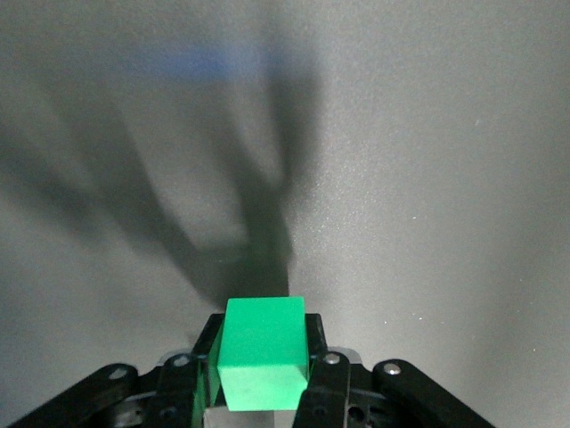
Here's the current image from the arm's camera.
The camera sees the point at (122, 354) at a depth of 19.0 centimetres.
Comparing how far the point at (232, 95) and the point at (19, 300) are from the camera, the farther is the point at (19, 300).
The z-distance from the camera to the point at (27, 281) is 15.4 centimetres.
